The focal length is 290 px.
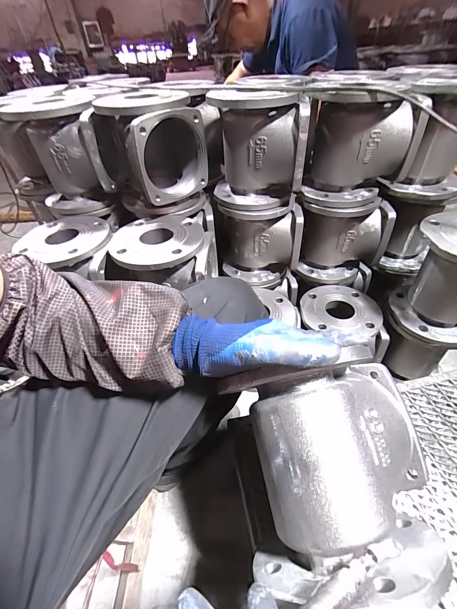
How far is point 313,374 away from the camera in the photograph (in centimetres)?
30.0

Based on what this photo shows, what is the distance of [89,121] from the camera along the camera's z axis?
0.531m

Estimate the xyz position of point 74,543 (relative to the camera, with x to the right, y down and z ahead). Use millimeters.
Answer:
(-140, 217, 261)

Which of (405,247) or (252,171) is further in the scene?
(405,247)

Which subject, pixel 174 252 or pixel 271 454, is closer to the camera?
pixel 271 454

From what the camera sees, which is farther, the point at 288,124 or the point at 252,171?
the point at 252,171

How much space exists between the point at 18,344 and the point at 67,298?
6.0cm

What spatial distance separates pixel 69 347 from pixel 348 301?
0.590 meters

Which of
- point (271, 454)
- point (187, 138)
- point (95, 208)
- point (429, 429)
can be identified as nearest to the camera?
point (271, 454)

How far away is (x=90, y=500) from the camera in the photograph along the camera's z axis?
0.274 metres

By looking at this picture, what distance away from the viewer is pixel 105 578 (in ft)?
1.604

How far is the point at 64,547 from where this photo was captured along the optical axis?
0.838ft

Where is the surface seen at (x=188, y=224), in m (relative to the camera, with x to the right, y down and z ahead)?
(-0.081, -0.163, 0.581)

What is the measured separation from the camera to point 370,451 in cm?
27.7

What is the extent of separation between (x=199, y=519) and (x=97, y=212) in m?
0.675

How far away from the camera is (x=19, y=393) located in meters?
0.314

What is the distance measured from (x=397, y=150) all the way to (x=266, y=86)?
0.270m

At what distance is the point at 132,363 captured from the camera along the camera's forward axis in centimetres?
27.1

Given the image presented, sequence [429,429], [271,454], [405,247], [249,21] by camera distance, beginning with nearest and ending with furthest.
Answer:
[271,454], [429,429], [405,247], [249,21]

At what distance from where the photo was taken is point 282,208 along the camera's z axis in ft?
2.004

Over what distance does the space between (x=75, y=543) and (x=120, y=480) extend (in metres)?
0.058

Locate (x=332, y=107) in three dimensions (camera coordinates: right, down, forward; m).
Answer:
(0.185, -0.351, 0.510)

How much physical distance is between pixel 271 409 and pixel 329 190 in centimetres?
50.0
